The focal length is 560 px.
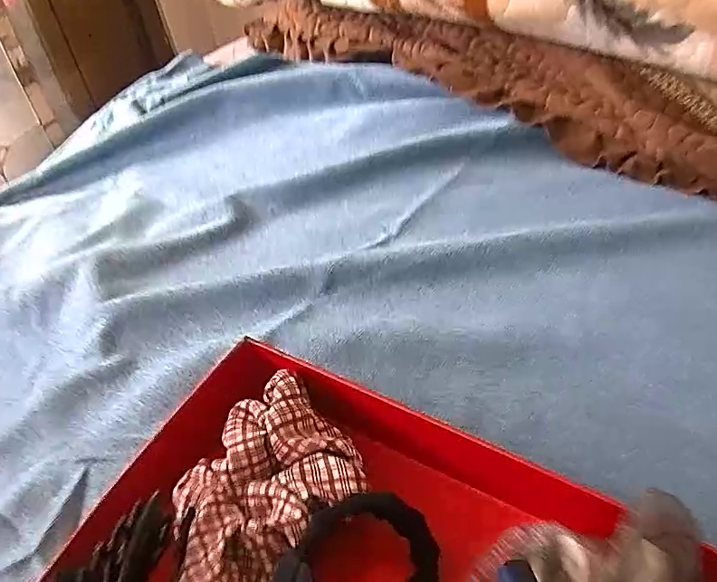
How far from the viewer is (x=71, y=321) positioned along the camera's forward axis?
32.8 cm

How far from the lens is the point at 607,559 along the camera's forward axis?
129 mm

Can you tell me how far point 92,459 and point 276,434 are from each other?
0.121 meters

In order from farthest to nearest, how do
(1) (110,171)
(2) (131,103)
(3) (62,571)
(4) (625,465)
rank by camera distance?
(2) (131,103) > (1) (110,171) > (4) (625,465) > (3) (62,571)

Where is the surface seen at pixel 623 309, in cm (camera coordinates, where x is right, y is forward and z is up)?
(13.7, 26.8, -0.4)

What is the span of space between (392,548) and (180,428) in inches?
3.97

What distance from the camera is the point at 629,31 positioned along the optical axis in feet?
0.985

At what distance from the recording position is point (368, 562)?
18.9cm

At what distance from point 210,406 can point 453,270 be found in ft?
0.489

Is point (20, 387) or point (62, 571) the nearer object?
point (62, 571)

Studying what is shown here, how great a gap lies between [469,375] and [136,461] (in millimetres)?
152

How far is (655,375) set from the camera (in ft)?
0.768

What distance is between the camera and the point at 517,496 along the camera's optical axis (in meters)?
0.189

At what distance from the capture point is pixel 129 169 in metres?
0.495

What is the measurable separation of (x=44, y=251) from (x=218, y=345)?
0.780 ft

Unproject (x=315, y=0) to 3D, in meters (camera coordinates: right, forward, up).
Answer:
(-0.050, 0.538, 0.315)

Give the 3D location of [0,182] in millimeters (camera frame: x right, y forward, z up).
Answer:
(-626, 831, 231)

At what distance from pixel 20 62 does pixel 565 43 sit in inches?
34.77

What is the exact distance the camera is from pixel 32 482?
0.246 metres

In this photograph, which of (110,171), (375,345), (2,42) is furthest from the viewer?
(2,42)

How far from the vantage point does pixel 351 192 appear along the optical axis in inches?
14.98

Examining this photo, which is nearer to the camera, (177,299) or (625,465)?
(625,465)

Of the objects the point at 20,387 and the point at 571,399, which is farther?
the point at 20,387
